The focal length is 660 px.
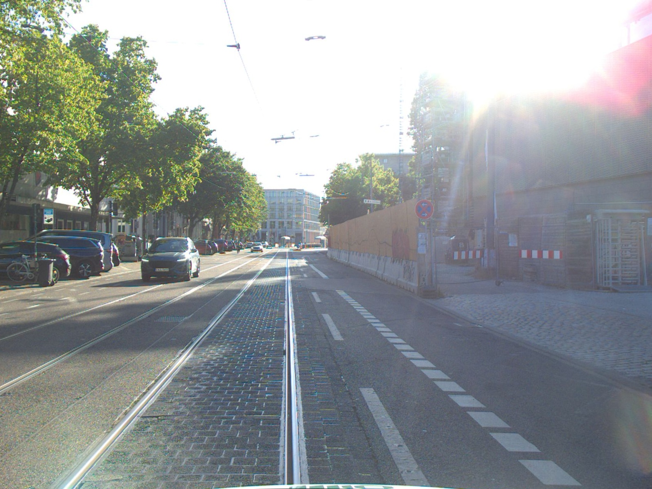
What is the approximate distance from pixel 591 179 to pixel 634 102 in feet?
18.3

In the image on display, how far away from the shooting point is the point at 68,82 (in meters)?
22.5

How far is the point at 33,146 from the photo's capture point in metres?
24.4

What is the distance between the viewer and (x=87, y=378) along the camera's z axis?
697 centimetres

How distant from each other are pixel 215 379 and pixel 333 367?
1555 millimetres

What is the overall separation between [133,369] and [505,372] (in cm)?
451

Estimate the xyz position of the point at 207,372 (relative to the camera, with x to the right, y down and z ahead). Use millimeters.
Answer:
(-1358, 1393, 7505)

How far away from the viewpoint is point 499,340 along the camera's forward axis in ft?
36.8

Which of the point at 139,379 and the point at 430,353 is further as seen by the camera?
the point at 430,353

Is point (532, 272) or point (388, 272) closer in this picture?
point (532, 272)

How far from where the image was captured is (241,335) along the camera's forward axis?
10645 millimetres

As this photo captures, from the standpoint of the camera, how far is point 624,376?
27.6ft

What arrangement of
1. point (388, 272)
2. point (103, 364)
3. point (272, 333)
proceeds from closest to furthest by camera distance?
1. point (103, 364)
2. point (272, 333)
3. point (388, 272)

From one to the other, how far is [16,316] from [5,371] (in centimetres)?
618

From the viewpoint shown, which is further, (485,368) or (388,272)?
(388,272)

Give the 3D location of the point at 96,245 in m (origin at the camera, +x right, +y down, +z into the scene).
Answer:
(-9.86, 0.03, 28.03)

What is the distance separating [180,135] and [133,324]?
2156 cm

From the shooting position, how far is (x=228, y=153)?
74134 millimetres

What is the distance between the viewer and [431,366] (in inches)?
326

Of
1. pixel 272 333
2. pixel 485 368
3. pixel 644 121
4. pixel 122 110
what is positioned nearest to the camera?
pixel 485 368

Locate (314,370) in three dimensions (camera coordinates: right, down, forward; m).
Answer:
(-0.14, 1.41, 7.74)

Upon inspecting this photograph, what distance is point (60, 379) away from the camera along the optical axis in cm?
694

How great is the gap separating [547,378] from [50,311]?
34.1ft
